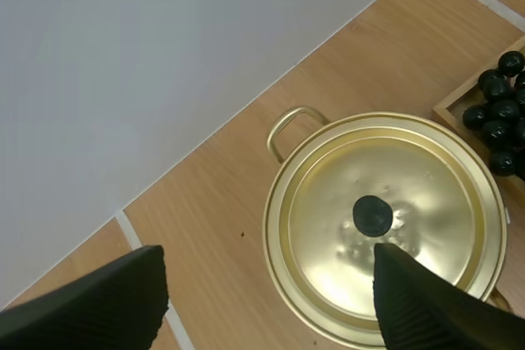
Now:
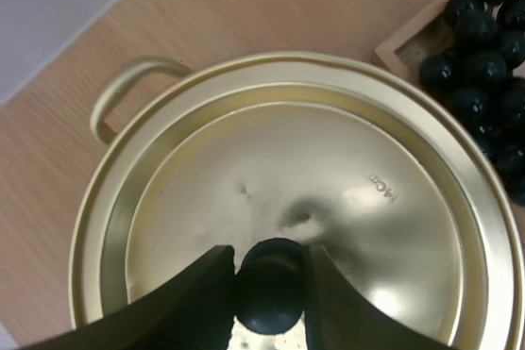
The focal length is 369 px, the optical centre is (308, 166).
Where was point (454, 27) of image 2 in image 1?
[483, 90]
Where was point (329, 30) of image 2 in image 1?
[402, 101]
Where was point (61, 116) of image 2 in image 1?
[225, 158]
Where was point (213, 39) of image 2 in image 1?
[326, 109]
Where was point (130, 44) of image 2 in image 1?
[273, 114]
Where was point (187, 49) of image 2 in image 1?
[308, 116]
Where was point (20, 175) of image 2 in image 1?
[195, 195]
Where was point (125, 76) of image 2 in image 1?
[288, 114]
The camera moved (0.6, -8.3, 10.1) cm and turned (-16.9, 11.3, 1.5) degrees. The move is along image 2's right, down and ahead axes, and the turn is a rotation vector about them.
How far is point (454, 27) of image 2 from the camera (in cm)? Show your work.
In image 1: (483, 90)
Lens distortion: small
With the camera's turn undone = (483, 90) rotated by (16.9, -11.3, -1.5) degrees = (410, -28)
Shift in y = -28 − 27 = -55 px
Pixels from centre = -28 − 166 = -194 px
Depth = (focal length × move down − pixels from centre × move ahead) / shift = (369 × (-8.3) − (-194) × 10.1) / (-55) = (-3062.7 − (-1959.4)) / (-55) = -1103.3 / (-55) = 20.1 cm
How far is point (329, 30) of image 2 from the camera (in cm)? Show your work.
In image 1: (402, 101)
Lens distortion: small
With the camera's turn undone = (402, 101) rotated by (16.9, -11.3, -1.5) degrees = (329, -19)
Shift in y = -19 − 30 = -49 px
Pixels from centre = -19 − 166 = -185 px
Depth = (focal length × move down − pixels from centre × move ahead) / shift = (369 × (-8.3) − (-185) × 10.1) / (-49) = (-3062.7 − (-1868.5)) / (-49) = -1194.2 / (-49) = 24.4 cm
